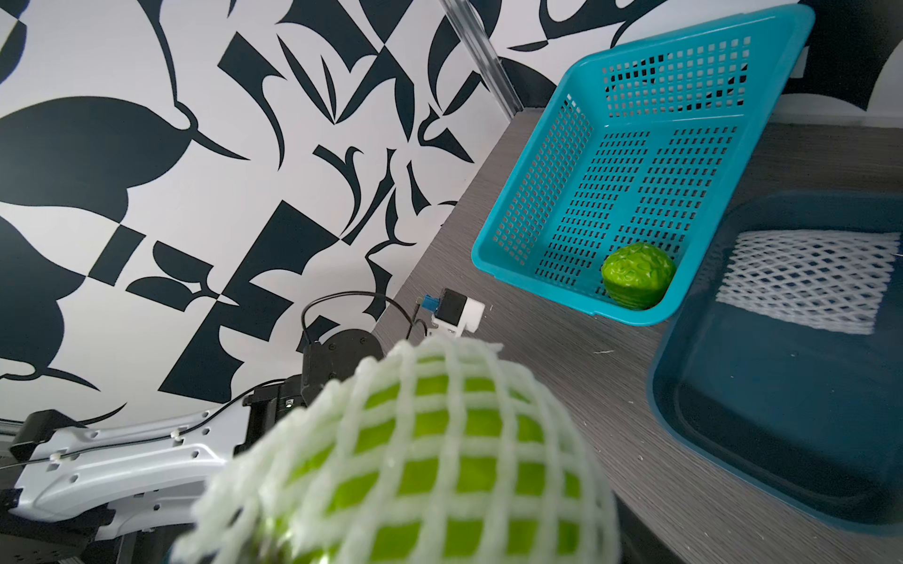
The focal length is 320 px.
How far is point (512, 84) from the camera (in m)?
0.70
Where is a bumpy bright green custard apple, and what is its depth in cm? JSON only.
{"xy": [637, 269], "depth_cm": 34.9}
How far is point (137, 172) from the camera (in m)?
0.47
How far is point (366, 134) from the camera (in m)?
0.61
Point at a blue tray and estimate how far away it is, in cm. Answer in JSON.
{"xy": [631, 163], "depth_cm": 47.4}
